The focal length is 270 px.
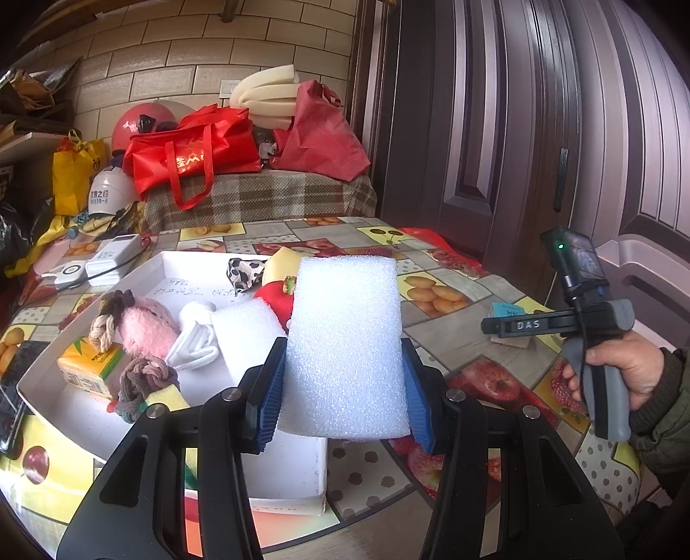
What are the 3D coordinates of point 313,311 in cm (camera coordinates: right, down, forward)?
(-1.3, 1.3, 11.7)

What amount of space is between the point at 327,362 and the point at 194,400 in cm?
13.8

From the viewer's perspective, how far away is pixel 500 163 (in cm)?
64.0

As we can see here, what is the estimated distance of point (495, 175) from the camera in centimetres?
66.7

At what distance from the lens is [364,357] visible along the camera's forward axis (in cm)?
10.7

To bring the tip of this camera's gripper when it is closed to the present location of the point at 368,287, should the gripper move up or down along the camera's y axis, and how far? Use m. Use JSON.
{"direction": "up", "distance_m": 0.032}

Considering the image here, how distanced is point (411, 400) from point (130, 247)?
0.499 metres

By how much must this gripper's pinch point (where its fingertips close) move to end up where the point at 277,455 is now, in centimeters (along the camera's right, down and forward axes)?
(-4.2, 7.8, 1.3)

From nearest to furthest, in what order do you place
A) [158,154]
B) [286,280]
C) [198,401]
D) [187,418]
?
1. [187,418]
2. [198,401]
3. [286,280]
4. [158,154]

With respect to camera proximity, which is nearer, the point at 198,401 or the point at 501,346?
the point at 198,401

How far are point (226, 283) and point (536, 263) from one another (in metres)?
0.616

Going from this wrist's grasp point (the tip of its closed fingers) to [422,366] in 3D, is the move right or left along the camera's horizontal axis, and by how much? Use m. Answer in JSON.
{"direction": "right", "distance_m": 0.031}

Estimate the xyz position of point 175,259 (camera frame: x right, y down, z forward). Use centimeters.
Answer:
(-24.0, -3.2, 33.1)

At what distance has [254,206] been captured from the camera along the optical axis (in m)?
0.734

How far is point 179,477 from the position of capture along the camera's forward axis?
5.0cm

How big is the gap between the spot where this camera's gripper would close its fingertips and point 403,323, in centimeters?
19.8

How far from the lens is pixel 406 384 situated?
97 mm

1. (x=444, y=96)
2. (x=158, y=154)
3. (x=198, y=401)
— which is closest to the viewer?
(x=198, y=401)

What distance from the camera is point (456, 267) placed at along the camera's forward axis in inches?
19.22

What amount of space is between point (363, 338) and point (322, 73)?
125.6 centimetres

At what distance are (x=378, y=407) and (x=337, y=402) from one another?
17mm

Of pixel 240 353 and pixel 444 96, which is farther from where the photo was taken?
pixel 444 96

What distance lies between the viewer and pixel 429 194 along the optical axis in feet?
3.022

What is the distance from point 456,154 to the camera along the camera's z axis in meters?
0.782

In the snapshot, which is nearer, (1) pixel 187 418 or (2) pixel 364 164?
(1) pixel 187 418

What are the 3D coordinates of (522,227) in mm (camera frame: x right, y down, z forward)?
(416, -125, 500)

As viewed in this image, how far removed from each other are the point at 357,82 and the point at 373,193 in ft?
1.629
